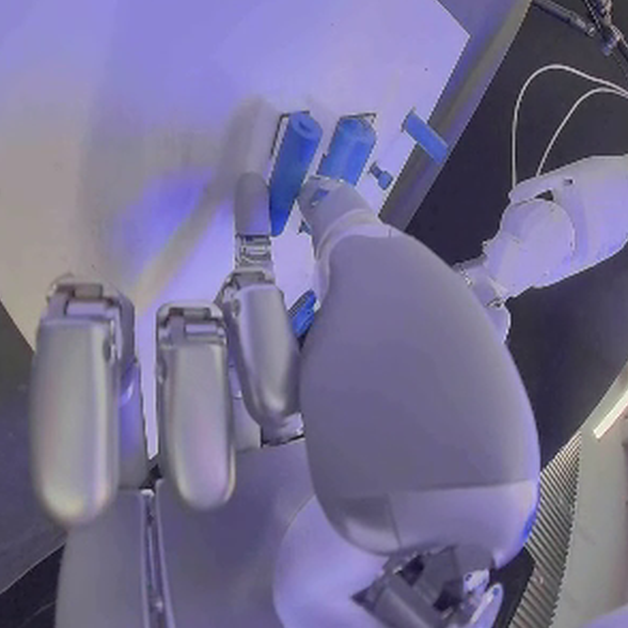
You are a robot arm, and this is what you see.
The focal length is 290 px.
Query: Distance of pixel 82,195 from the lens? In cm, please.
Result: About 7.2 cm from the camera.
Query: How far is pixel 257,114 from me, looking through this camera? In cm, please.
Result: Roughly 11.0 cm.
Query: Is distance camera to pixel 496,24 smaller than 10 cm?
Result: No
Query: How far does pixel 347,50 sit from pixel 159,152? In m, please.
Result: I get 0.103 m.
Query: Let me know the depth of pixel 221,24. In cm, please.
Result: Estimated at 7.0 cm.
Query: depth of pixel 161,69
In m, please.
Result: Somewhere near 0.066 m.
